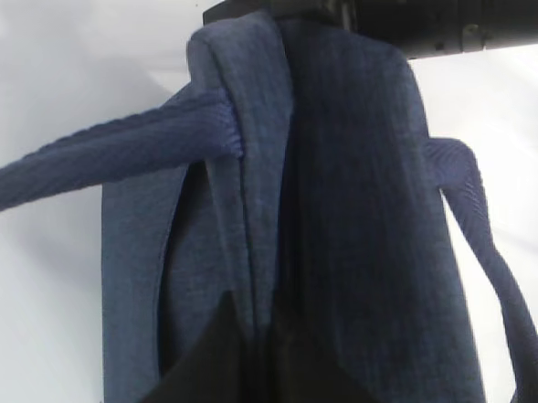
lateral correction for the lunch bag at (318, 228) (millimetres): right: 16
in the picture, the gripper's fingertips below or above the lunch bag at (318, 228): below
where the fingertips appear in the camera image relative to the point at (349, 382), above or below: above
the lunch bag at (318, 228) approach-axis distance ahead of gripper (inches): 0.2
